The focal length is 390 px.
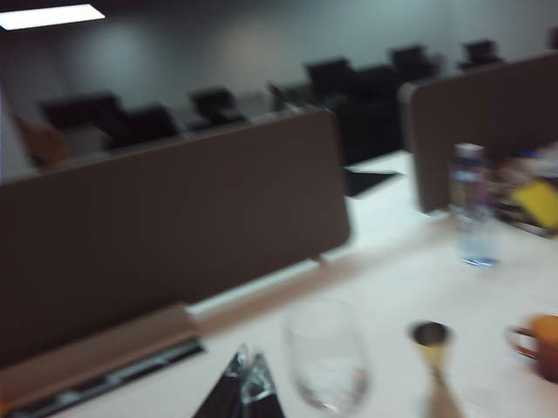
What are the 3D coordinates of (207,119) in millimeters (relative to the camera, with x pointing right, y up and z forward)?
(-598, 682, 2981)

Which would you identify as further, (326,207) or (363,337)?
(326,207)

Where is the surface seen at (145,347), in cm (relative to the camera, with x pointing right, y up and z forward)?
(-26.2, -25.6, 73.8)

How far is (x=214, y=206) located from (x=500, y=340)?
1.734ft

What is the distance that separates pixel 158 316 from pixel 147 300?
41 mm

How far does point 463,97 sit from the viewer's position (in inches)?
37.73

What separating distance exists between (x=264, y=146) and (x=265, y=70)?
334.2 centimetres

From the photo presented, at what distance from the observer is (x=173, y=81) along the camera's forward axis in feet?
12.279

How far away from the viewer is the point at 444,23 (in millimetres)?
4330

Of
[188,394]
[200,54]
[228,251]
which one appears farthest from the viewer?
[200,54]

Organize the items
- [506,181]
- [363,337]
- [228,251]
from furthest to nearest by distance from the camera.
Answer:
1. [506,181]
2. [228,251]
3. [363,337]

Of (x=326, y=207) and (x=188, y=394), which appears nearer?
(x=188, y=394)

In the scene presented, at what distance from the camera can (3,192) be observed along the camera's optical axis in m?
0.627

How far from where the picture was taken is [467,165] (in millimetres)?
733

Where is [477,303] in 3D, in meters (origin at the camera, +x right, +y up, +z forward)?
(0.322, -0.158, 0.672)

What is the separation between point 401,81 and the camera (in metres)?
2.533

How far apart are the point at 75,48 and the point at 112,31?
354 mm

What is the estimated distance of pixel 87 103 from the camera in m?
3.427

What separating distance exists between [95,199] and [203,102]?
8.337 feet

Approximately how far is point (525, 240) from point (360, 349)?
657 mm

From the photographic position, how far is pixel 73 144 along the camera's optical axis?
342.1 cm

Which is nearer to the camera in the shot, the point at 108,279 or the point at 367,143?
the point at 108,279

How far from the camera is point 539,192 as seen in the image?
34.45 inches
